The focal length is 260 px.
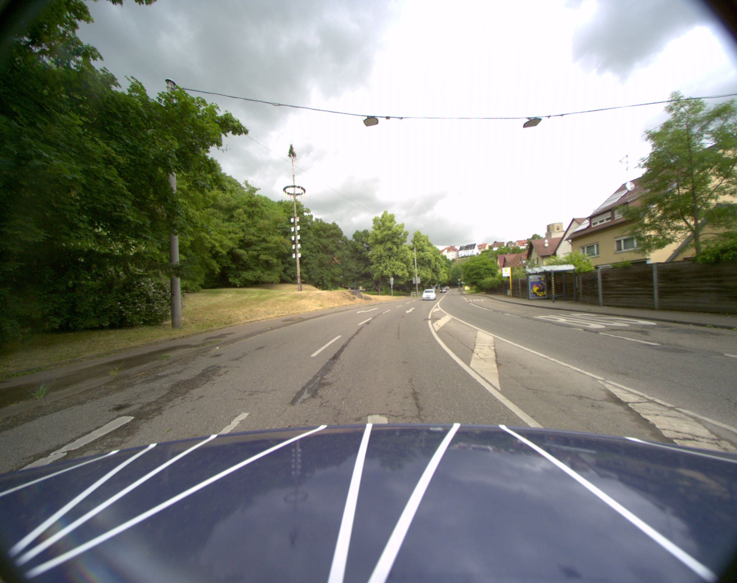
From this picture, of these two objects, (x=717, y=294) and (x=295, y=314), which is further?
(x=295, y=314)

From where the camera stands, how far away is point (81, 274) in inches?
278

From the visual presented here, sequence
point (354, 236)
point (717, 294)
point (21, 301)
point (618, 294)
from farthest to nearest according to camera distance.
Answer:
point (354, 236) → point (618, 294) → point (717, 294) → point (21, 301)

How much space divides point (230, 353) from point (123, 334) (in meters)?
5.21

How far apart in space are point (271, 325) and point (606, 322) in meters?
14.5

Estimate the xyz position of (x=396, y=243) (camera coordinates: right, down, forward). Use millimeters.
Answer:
(4565, -8764, 44916)

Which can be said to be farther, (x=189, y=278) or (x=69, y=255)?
(x=189, y=278)

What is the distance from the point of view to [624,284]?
12.9 m

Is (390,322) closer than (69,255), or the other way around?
(69,255)

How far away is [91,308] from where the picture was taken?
733cm

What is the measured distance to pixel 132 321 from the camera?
972 cm

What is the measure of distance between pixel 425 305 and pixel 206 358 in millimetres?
20662

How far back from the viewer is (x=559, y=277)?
21045 mm

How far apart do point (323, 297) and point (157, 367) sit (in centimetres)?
2068

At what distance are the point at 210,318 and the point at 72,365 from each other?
687 centimetres

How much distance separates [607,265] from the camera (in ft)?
85.9

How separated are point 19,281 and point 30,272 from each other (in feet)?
6.01

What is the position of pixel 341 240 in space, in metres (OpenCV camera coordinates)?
(-6.67, -12.75, 61.90)

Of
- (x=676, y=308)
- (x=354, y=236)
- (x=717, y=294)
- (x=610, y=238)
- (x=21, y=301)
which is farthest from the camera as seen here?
(x=354, y=236)

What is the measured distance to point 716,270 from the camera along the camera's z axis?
922 cm

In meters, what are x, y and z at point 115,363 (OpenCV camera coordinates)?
(-6.31, 1.71, 6.41)

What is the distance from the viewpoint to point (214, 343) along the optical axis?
28.3ft

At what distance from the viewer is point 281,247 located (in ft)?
128
